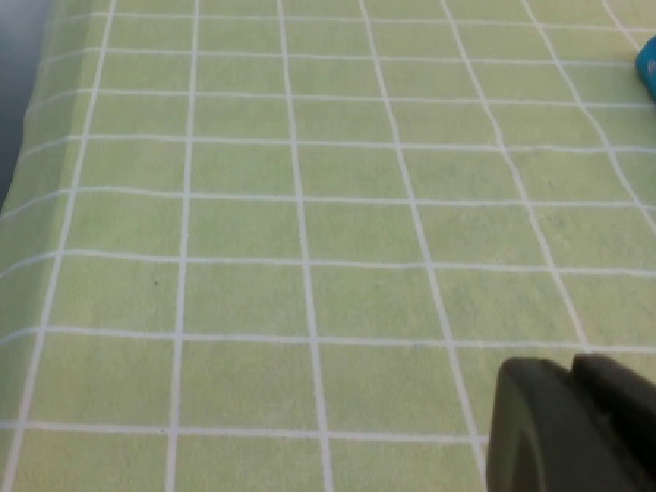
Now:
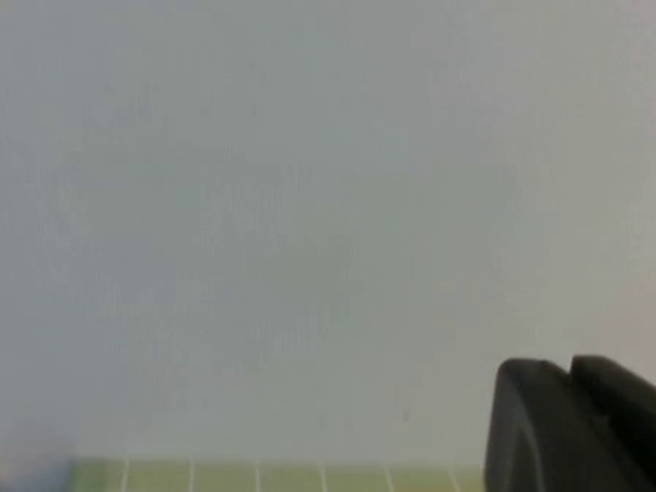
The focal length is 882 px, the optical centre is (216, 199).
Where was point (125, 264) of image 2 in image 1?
out of view
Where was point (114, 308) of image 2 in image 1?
out of view
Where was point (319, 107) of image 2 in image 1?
out of view
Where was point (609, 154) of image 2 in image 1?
out of view
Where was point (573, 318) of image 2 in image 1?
out of view
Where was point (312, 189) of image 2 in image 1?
out of view
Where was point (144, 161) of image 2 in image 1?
out of view
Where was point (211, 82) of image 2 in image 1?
out of view
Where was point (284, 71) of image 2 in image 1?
out of view
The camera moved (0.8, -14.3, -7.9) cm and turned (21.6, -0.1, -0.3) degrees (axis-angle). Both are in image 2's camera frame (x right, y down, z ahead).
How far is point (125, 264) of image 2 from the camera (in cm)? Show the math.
Same point in image 1: out of view, so can't triangulate
Estimated depth ≈ 59.2 cm
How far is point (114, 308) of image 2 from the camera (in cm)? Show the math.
Same point in image 1: out of view, so can't triangulate
Estimated depth ≈ 60.6 cm
